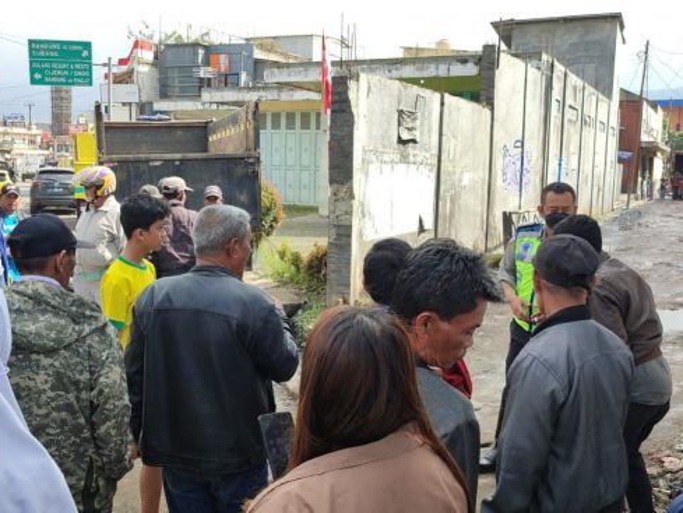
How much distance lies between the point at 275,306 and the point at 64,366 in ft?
2.85

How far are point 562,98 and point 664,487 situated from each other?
16.2 metres

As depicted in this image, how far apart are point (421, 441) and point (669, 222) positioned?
26.6 m

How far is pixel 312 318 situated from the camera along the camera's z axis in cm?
802

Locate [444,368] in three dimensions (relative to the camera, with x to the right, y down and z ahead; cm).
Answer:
(32, 35, 220)

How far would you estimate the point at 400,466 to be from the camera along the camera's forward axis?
1.38m

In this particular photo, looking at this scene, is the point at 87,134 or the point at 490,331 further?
the point at 87,134

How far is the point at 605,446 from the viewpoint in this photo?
242 cm

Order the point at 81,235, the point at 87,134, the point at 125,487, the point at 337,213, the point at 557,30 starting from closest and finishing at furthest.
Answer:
the point at 125,487 → the point at 81,235 → the point at 337,213 → the point at 87,134 → the point at 557,30

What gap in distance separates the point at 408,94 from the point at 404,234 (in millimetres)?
1870

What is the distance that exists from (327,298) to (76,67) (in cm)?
1777

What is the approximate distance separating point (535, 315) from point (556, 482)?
1944 millimetres

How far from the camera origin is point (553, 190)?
4711 mm

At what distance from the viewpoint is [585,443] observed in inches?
93.0

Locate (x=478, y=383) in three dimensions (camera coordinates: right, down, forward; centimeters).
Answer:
(129, 120, 667)

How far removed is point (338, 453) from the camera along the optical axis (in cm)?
138

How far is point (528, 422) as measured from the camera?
7.70ft

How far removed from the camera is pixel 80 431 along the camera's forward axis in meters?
2.37

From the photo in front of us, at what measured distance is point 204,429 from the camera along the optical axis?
9.13 feet

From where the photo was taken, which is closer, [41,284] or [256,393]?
[41,284]

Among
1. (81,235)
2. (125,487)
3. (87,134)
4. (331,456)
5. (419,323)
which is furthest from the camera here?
(87,134)

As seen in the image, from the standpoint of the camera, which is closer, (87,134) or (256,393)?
(256,393)

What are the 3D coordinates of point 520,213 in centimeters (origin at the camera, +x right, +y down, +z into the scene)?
(363, -88, 1436)
